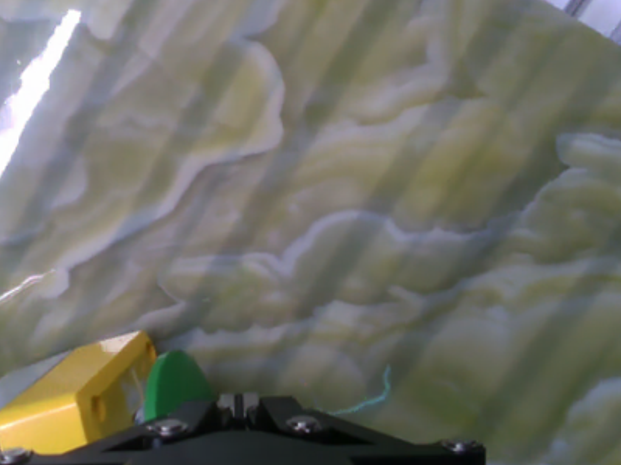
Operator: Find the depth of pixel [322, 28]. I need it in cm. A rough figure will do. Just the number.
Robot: 26
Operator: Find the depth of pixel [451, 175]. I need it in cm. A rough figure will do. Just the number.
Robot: 27
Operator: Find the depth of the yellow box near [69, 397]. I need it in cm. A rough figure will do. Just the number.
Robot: 21
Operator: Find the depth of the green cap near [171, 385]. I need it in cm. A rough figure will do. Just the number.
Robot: 23
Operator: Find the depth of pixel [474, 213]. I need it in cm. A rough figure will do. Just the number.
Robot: 27
